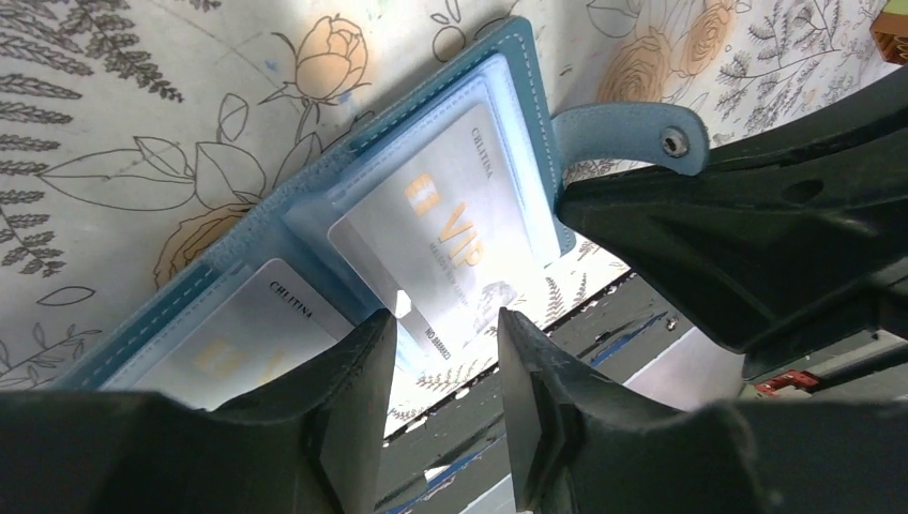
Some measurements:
Operator: Need the left-right offset of the floral-patterned table cover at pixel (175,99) wrt the fingertips. Use cm. Answer in JSON. Count right as positive.
Robot: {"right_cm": -5.4}
Operator: What's the approach-axis offset to the thin pale credit card at pixel (429,240) from the fingertips in cm? Answer in JSON.
Robot: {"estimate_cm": 0.9}
Operator: Where along the depth axis is the floral-patterned table cover, counting from the camera in cm? Answer in JSON.
Robot: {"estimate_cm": 9.1}
